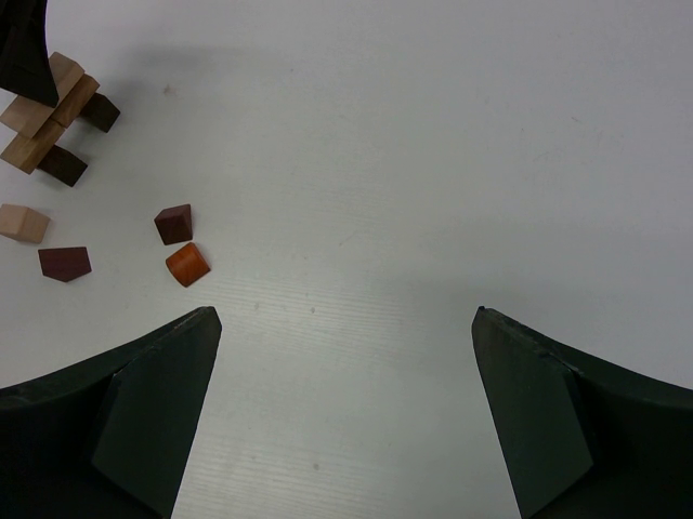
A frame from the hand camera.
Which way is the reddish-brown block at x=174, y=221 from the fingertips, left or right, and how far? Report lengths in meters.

left 0.162 m

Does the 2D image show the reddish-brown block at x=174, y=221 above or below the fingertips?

above

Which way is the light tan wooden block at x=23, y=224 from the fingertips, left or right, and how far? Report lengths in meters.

left 0.316 m

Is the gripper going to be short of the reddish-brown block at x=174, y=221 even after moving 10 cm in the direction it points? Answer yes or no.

yes

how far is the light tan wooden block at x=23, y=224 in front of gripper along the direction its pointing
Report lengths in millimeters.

about 213 mm

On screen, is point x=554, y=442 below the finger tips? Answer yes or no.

yes

